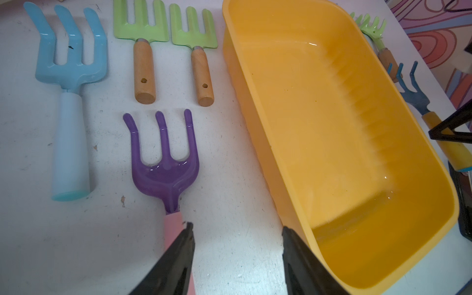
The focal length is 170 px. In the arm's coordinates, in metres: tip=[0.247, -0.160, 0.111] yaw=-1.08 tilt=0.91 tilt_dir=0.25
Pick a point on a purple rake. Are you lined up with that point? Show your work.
Purple rake: pixel (164, 166)
Spot straight below the gripper: (210, 230)
Error right in the image ~ -0.056 m
Error up in the image ~ 0.062 m
Image right, in the arm's axes = (cos(yaw), sin(yaw)) = (cos(-1.08), sin(-1.08)) = (0.471, -0.882)
Image up, in the arm's axes = (-sin(yaw), cos(yaw)) = (0.882, 0.471)
Move = error right * image right + error up * image up = -0.056 * (0.471, -0.882) + 0.062 * (0.882, 0.471) = (0.028, 0.079) m
Target = tip + move = (0.247, -0.160) + (0.028, 0.079) = (0.275, -0.081) m
Distance to move = sqrt(0.028**2 + 0.079**2) = 0.084 m
Lined up (within 0.02 m)? 0.084 >= 0.02, so no
